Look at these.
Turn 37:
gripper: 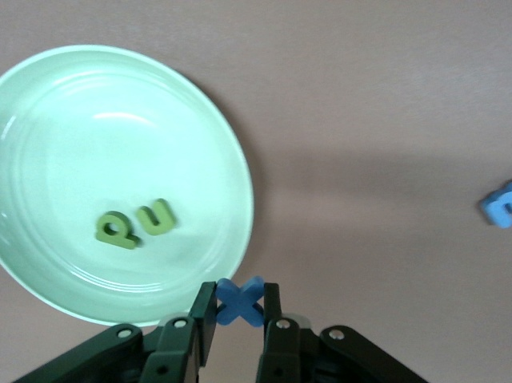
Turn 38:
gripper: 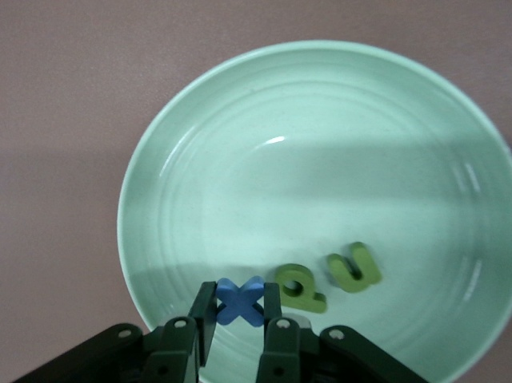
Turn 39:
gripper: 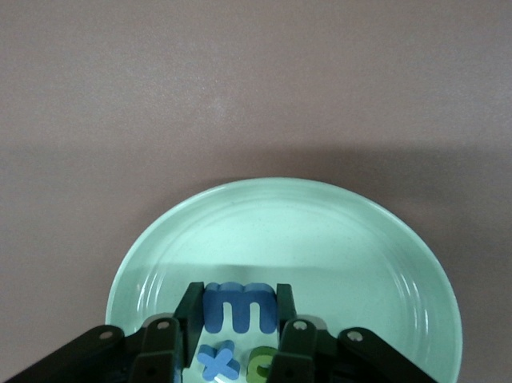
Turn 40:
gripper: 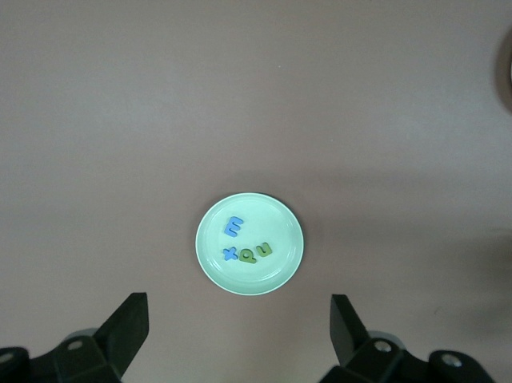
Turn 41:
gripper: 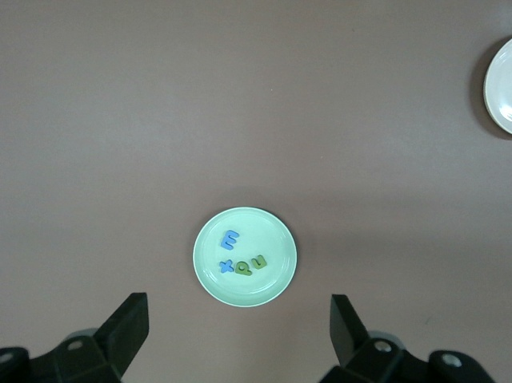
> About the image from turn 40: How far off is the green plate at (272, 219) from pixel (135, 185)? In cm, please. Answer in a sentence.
The real-world distance between pixel (135, 185) and the green plate at (272, 219) is approximately 26.6cm.
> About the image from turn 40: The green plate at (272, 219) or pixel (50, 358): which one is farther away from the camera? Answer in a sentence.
Of the green plate at (272, 219) and pixel (50, 358), the one sitting further away is the green plate at (272, 219).
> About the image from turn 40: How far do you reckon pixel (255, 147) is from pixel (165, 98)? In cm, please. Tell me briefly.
Taking depth into account, pixel (255, 147) and pixel (165, 98) are 18.3cm apart.
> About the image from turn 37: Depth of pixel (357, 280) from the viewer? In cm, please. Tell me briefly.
The estimated depth of pixel (357, 280) from the camera is 24.5cm.
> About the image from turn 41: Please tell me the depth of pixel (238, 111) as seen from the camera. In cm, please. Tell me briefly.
Pixel (238, 111) has a depth from the camera of 59.0cm.
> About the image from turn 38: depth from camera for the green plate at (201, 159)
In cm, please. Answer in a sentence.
In camera coordinates, the green plate at (201, 159) has a depth of 17.1cm.
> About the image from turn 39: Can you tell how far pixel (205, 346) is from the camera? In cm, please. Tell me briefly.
The distance from the camera to pixel (205, 346) is 20.1cm.
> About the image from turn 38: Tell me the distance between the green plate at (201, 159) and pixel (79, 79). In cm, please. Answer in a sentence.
The green plate at (201, 159) and pixel (79, 79) sit about 8.6cm from each other.
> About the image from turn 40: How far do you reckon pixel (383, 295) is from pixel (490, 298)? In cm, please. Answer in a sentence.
A straight line from pixel (383, 295) to pixel (490, 298) would be 21.7cm long.
